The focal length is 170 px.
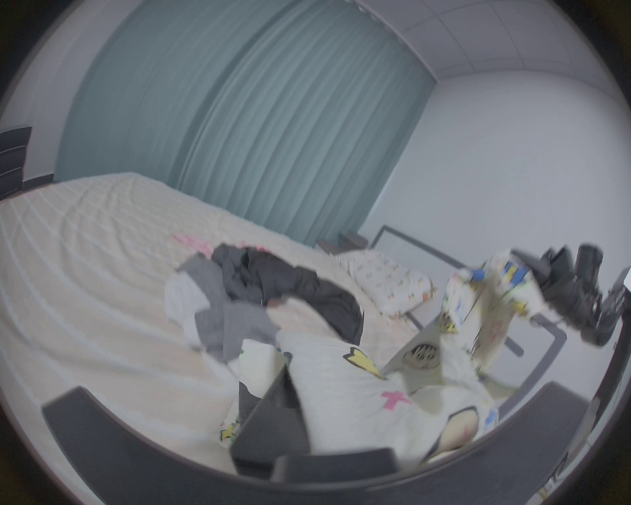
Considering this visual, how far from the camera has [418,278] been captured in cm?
91.8

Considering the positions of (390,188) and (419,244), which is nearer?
(419,244)

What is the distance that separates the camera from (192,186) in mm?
1103

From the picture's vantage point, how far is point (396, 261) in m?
1.205

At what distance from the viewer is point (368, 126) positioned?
133.1 centimetres

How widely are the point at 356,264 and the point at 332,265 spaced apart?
0.167 m

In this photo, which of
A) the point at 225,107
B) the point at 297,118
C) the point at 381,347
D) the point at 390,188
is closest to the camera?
the point at 381,347

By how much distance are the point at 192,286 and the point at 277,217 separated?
121.4 cm

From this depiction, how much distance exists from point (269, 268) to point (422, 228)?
116.7cm

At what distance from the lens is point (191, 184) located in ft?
3.587

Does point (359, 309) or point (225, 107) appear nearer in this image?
point (359, 309)

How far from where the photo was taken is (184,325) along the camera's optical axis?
0.220 m

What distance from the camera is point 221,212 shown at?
963 mm

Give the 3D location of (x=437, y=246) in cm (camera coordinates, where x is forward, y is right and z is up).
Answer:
(98.5, 82.1, 2.9)

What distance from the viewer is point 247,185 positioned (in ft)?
4.118

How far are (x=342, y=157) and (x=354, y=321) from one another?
1.374 m

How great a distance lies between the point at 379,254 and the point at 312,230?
0.697 metres

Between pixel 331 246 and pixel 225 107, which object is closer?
pixel 225 107

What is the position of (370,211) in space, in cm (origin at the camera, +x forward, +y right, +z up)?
(172.4, 59.0, 41.8)

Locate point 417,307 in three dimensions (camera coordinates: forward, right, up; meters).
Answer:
(0.935, 0.645, -0.350)

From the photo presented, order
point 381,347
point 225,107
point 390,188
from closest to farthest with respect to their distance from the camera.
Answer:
point 381,347 → point 225,107 → point 390,188

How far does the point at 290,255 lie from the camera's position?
928mm

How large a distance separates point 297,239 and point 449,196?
1319mm
